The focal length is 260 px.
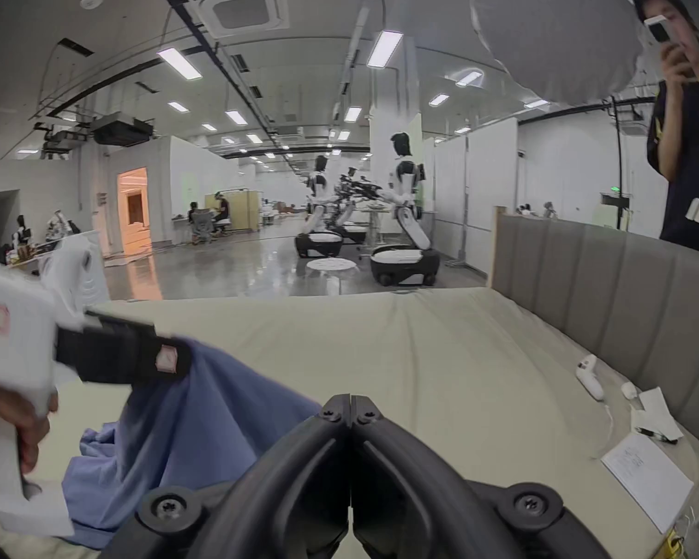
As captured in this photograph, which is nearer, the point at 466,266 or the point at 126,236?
the point at 466,266

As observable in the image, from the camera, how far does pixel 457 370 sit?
0.542 m

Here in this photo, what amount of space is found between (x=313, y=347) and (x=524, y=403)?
0.517m

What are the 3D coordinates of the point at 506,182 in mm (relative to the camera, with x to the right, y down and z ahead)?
(1615, -1006, 2282)

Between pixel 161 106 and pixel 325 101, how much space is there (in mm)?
5603

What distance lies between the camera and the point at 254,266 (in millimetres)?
3763

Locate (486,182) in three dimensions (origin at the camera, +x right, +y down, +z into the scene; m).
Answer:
(1.586, -1.136, 2.658)

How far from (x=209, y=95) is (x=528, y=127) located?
10.151m

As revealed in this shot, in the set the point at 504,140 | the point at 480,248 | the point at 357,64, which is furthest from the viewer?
the point at 357,64

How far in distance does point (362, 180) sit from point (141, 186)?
23.497ft

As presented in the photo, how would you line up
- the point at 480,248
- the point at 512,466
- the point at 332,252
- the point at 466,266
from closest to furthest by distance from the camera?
the point at 512,466 → the point at 480,248 → the point at 466,266 → the point at 332,252

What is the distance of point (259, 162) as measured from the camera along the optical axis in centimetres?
737.0

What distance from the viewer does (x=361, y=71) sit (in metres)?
5.648

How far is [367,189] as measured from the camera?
234.6 centimetres

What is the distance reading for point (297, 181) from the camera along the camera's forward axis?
758.7cm

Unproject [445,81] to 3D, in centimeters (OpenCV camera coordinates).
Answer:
(290.5, -604.3, 617.9)

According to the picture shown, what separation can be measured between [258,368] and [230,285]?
2.661m

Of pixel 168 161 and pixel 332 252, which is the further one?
pixel 168 161

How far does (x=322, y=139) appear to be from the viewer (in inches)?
314.41

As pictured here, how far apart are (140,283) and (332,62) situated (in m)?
6.866

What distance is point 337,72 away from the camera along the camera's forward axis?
5974mm

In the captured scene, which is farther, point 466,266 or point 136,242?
point 136,242

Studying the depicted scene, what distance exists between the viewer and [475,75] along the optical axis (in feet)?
18.899
